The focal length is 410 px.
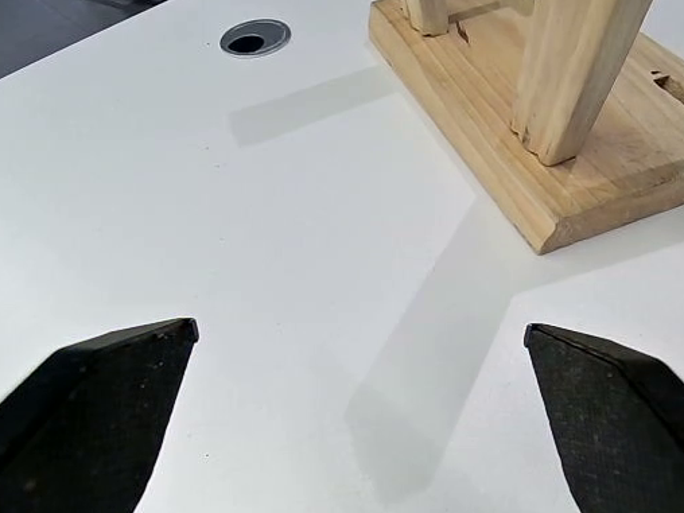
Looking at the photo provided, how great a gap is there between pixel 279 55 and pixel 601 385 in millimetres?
349

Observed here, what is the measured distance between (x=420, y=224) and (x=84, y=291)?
0.184 meters

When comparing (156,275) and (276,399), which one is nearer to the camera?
(276,399)

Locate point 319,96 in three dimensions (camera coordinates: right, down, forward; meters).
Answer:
(-0.015, -0.115, 0.311)

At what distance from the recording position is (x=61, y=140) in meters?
0.310

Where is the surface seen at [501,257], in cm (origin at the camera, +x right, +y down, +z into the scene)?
(8.4, 0.1, 21.1)

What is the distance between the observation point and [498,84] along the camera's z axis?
0.825 feet

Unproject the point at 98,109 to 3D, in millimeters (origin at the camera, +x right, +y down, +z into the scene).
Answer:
(-179, -107, 330)

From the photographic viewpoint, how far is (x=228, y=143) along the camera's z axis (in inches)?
11.40

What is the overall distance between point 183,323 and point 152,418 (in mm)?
22

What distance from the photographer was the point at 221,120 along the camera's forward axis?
12.05 inches

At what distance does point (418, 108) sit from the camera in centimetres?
29.2

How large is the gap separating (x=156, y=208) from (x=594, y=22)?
9.24 inches

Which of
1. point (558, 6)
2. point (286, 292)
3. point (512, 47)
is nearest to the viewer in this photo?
point (558, 6)

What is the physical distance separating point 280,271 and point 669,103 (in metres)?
0.239

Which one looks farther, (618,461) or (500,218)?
(500,218)

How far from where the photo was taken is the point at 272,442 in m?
0.166

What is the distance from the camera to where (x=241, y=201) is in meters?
0.255

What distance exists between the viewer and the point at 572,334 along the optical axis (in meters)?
0.081

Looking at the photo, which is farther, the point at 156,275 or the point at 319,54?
the point at 319,54

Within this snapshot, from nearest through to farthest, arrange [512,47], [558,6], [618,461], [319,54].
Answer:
[618,461], [558,6], [512,47], [319,54]

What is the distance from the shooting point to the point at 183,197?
0.862 feet

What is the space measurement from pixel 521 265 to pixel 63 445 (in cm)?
20.0
